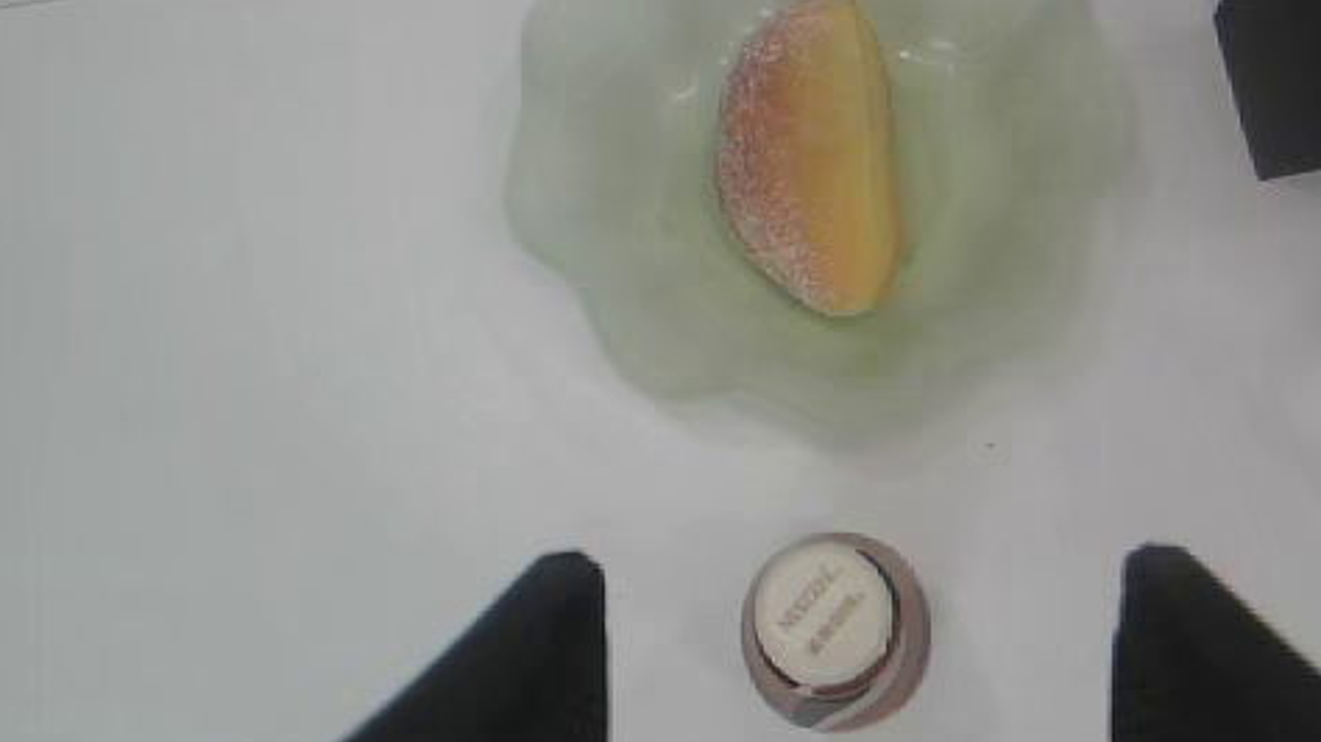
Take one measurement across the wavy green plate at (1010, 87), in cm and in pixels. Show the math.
Actual size ≈ 20.9 cm
Opposite edges: (524, 78), (1111, 186)
Apparent size = √((1111 − 524)² + (186 − 78)²) = 597 px
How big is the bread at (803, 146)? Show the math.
Actual size ≈ 10.9 cm
Opposite edges: (792, 5), (817, 311)
Apparent size = √((817 − 792)² + (311 − 5)²) = 307 px
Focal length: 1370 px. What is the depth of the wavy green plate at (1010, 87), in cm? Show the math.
Distance from the camera = focal length × actual size / apparent size = 1370 × 20.9 / 597 = 48.0 cm
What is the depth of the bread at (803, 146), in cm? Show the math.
Distance from the camera = focal length × actual size / apparent size = 1370 × 10.9 / 307 = 48.6 cm
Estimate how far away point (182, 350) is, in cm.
52.0
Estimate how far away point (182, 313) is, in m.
0.524
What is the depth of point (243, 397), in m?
0.513
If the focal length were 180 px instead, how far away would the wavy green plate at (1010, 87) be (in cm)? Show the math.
Distance from the camera = focal length × actual size / apparent size = 180 × 20.9 / 597 = 6.3 cm
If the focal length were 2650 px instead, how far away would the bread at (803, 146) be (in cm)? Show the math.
Distance from the camera = focal length × actual size / apparent size = 2650 × 10.9 / 307 = 94.1 cm
